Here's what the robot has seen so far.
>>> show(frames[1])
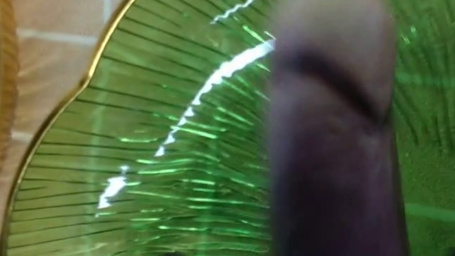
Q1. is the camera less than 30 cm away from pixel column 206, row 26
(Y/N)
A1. Y

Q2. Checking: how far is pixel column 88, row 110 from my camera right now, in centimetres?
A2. 18.6 cm

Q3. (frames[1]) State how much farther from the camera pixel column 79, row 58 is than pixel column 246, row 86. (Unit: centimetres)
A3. 3.9 cm

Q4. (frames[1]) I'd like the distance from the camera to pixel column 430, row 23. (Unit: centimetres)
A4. 16.1 cm

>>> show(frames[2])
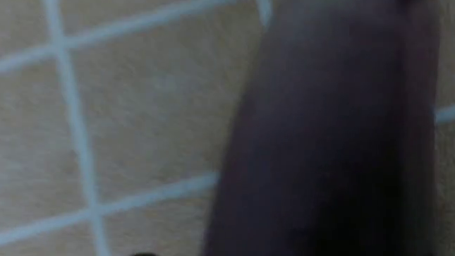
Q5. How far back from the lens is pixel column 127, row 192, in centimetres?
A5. 16.7 cm

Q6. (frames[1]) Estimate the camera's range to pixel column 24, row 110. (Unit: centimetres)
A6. 23.7 cm

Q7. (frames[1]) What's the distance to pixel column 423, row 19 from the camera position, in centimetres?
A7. 16.1 cm

